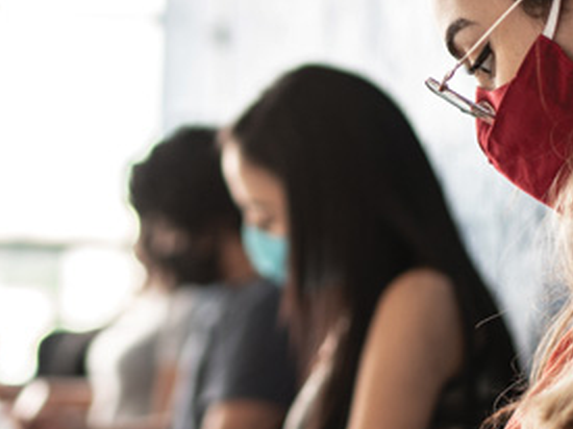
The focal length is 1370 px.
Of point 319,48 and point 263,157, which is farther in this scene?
point 319,48

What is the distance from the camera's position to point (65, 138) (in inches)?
271

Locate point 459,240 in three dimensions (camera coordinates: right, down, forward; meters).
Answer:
(0.22, 0.03, 1.76)

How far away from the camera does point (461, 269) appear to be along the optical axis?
5.63 ft

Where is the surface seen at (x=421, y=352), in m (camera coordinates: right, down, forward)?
(0.16, 0.16, 1.64)

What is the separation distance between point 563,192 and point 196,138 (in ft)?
7.27

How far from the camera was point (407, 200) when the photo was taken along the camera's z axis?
1.81 m

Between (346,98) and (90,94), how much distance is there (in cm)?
525

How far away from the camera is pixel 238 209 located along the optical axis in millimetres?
3155

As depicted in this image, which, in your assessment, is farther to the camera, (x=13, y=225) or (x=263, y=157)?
(x=13, y=225)

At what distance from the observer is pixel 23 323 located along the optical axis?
22.7 feet

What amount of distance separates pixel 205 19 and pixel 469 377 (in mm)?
4653

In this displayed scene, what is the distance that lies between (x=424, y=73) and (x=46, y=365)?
304cm

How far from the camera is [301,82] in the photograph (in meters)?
1.89

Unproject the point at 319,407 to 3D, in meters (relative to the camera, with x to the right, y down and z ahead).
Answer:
(0.04, 0.25, 1.81)

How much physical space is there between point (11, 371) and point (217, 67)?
2020mm

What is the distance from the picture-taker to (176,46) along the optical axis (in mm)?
6844

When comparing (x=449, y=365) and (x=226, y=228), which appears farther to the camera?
(x=226, y=228)

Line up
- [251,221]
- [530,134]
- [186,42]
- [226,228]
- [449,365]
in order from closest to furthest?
[530,134] < [449,365] < [251,221] < [226,228] < [186,42]

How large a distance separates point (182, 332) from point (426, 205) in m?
1.80

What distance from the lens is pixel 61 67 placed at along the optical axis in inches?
274

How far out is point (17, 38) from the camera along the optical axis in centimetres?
691

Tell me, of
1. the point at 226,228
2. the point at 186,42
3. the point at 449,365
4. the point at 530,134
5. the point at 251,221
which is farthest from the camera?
the point at 186,42
